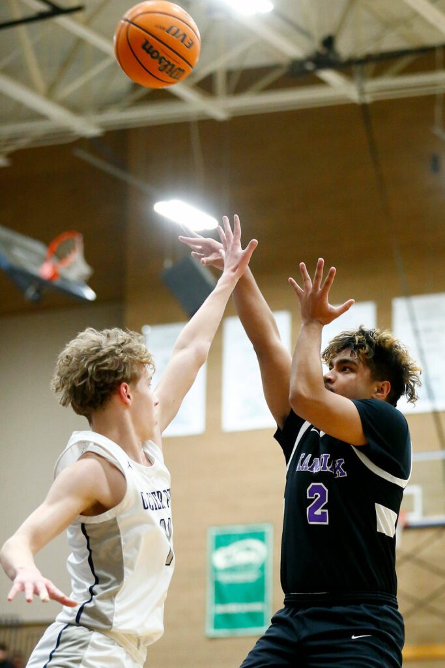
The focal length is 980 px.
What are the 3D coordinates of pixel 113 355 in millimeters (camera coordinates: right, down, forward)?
(-391, 78, 3494)

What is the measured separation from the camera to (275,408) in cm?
405

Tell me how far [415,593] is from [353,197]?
6.09 metres

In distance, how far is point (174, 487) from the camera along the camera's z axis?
51.3 ft

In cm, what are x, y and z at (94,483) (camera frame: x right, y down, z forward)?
(-42, 48, 319)

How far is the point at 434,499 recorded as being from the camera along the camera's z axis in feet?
44.3

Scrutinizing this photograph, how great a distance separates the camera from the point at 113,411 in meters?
3.49

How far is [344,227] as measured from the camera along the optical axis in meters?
15.5

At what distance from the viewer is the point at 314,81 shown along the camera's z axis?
15.8m

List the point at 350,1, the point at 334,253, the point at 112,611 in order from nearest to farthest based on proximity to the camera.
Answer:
the point at 112,611 < the point at 350,1 < the point at 334,253

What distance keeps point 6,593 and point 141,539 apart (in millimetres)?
10701

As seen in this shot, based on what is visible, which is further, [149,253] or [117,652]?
[149,253]

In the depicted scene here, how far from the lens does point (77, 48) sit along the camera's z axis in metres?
13.9

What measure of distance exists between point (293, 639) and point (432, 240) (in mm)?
11918

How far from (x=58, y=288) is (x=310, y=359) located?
1056 cm

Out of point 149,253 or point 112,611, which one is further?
point 149,253

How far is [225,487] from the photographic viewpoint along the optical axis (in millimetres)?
15219

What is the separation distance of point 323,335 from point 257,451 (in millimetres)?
2305

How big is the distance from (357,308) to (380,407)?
11.3 metres

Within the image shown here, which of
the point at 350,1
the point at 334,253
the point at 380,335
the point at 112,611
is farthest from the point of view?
the point at 334,253

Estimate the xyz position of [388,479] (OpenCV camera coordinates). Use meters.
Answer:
(0.62, 0.54, 3.65)

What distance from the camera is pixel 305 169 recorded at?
52.3 feet

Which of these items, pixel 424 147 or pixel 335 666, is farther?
pixel 424 147
